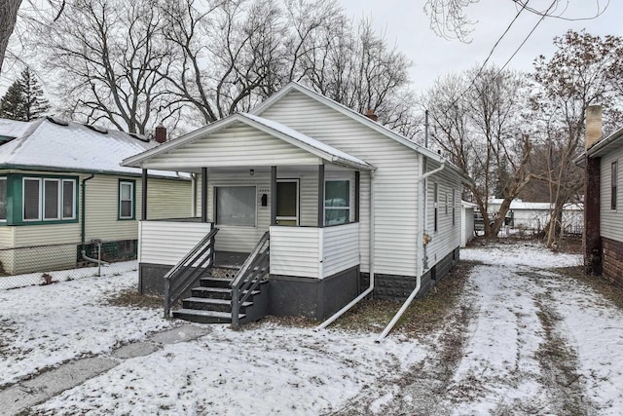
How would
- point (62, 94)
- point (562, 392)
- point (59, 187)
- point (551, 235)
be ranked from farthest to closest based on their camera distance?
point (62, 94) > point (551, 235) > point (59, 187) > point (562, 392)

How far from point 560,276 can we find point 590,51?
1649cm

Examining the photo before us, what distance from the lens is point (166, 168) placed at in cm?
954

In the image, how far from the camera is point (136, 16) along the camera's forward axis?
2844cm

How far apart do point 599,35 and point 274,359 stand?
88.0ft

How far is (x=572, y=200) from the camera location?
84.2 ft

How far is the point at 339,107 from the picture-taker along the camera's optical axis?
33.9ft

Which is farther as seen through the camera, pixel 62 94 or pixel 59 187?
pixel 62 94

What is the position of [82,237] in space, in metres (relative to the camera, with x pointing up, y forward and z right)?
(-0.99, 14.46, -7.74)

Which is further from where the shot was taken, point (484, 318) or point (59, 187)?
point (59, 187)

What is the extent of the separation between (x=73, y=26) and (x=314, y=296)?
25.5 m

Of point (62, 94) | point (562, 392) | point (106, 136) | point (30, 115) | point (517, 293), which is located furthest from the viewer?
point (30, 115)

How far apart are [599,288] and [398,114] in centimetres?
2339

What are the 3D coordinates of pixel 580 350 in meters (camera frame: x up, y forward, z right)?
(-2.24, 6.74, 4.23)

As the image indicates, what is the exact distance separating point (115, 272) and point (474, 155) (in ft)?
89.6

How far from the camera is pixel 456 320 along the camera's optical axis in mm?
8531

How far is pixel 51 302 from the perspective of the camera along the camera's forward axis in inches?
364

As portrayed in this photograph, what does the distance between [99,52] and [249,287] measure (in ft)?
86.7

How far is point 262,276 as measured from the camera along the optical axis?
8.48 meters

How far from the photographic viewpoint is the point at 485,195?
2905cm

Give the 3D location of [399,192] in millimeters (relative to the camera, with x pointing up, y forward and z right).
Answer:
(359, 9875, 2031)

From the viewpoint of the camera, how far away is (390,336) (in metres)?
7.34
